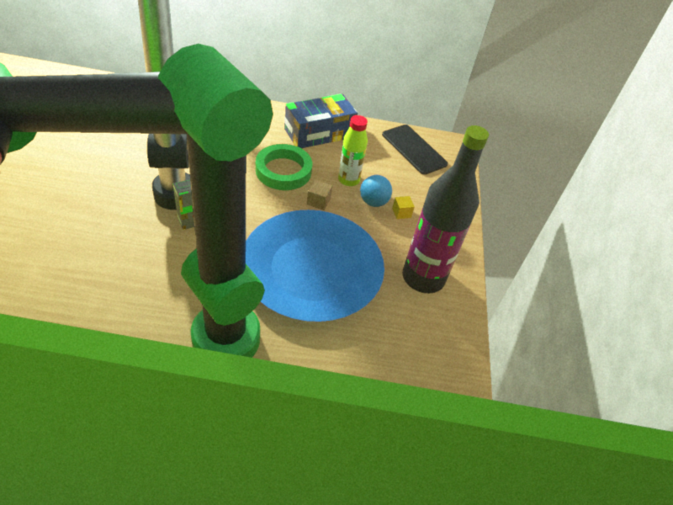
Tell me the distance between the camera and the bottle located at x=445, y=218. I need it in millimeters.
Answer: 802 millimetres.
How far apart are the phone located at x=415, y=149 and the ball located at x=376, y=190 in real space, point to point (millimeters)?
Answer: 211 millimetres.
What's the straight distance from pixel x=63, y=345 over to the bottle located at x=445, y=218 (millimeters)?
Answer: 567 millimetres.
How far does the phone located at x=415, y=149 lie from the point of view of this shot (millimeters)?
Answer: 1168 millimetres.
